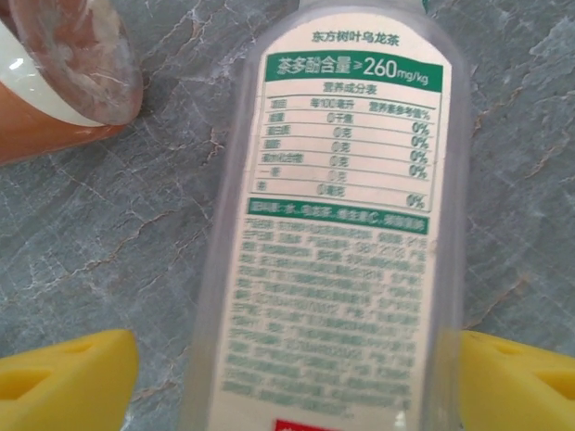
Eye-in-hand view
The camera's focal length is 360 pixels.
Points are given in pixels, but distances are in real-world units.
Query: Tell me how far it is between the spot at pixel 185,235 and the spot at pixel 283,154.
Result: 3.2 inches
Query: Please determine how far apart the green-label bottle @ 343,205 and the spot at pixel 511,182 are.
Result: 3.6 inches
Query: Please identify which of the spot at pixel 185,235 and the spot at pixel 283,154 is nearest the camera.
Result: The spot at pixel 283,154
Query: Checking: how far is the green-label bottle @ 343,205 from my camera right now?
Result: 2.8 inches
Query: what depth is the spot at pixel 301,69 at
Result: 3.1 inches
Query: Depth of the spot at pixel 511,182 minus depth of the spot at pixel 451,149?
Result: 2.2 inches
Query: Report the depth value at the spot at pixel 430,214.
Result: 2.8 inches
